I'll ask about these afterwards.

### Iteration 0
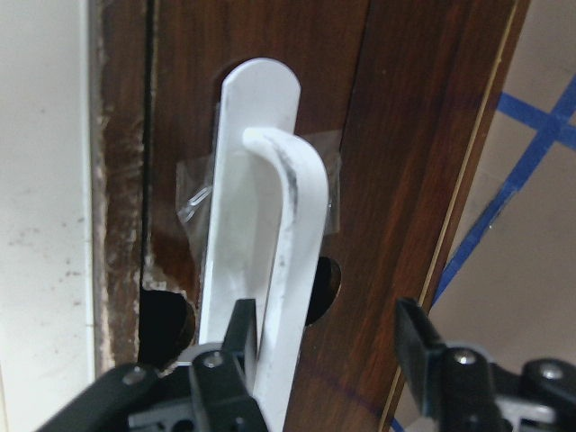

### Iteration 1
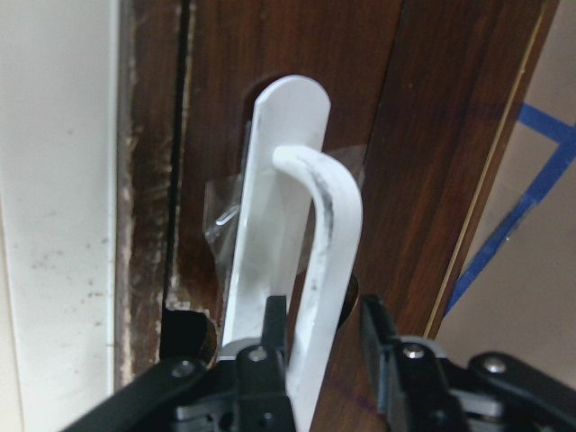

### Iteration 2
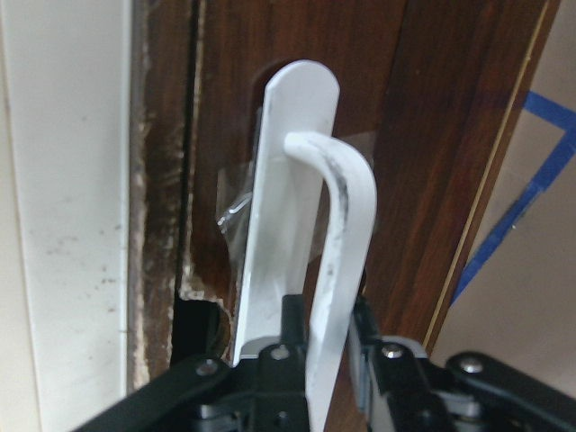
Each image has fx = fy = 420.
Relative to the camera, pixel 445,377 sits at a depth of 10.8 centimeters.
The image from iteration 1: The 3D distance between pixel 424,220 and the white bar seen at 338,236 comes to 11.3 centimeters.
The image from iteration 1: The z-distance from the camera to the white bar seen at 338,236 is 11.5 centimeters.
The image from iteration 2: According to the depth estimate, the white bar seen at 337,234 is 11.6 centimeters from the camera.
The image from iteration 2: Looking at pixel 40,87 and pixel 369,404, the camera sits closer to pixel 40,87.
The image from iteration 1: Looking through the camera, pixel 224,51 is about 11.1 centimeters away.
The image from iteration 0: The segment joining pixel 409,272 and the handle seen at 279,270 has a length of 14.2 centimeters.
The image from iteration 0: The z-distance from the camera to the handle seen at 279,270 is 12.6 centimeters.
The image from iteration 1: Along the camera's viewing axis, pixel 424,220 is 21.5 centimeters out.
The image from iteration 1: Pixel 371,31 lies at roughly 14.0 centimeters from the camera.
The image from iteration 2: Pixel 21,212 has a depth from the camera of 10.6 centimeters.
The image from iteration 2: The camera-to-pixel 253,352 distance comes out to 14.8 centimeters.
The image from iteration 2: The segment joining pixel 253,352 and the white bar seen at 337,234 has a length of 6.0 centimeters.
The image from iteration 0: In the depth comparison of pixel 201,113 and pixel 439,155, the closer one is pixel 201,113.
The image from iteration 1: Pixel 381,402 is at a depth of 12.3 centimeters.
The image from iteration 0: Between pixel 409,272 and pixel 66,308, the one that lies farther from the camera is pixel 409,272.
